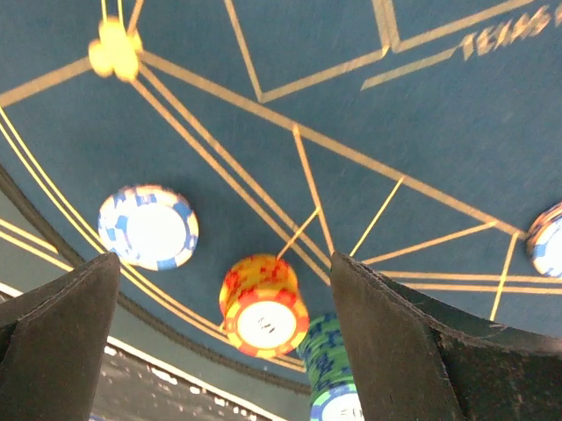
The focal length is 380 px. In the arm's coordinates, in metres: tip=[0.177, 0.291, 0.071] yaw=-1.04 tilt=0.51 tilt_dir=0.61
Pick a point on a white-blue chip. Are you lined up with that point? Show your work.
White-blue chip: pixel (149, 230)
Going straight down, the gripper lands at: (228, 232)
Offset right in the picture ≈ -0.036 m
Offset up in the picture ≈ 0.007 m
Picture right, in the arm's axes = (cos(yaw), sin(yaw)) = (cos(-1.04), sin(-1.04)) = (0.506, -0.862)
Picture up, in the arm's axes = (-sin(yaw), cos(yaw)) = (0.862, 0.506)
Move = offset right * picture right + offset up * picture up = -0.036 * (0.506, -0.862) + 0.007 * (0.862, 0.506) = (-0.012, 0.035) m
New position = tip + move = (0.177, 0.291) + (-0.012, 0.035) = (0.165, 0.326) m
Distance to move = sqrt((-0.012)^2 + 0.035^2) = 0.037 m
Lined up (within 0.02 m)? 0.037 >= 0.02, so no
